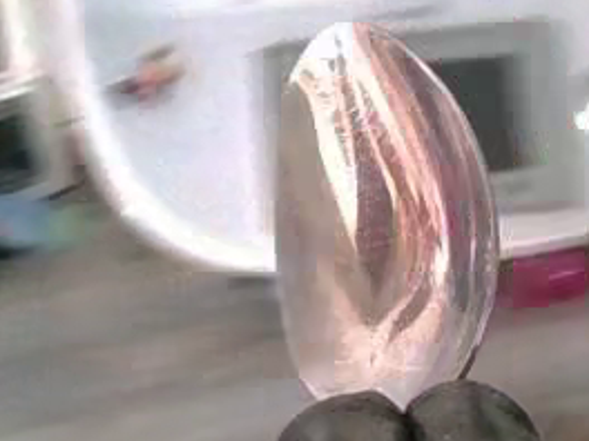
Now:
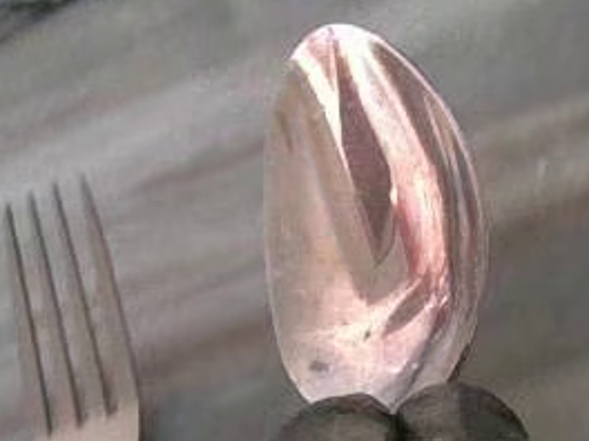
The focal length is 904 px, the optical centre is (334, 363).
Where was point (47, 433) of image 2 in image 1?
out of view
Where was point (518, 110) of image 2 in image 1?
out of view
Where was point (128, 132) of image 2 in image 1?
out of view
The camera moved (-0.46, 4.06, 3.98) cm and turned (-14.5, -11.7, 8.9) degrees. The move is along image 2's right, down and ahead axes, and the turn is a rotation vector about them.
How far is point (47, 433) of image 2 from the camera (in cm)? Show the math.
Match in image 1: out of view, so can't triangulate
Depth: about 15.8 cm
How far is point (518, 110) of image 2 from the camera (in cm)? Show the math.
Match in image 1: out of view, so can't triangulate
Depth: about 18.6 cm
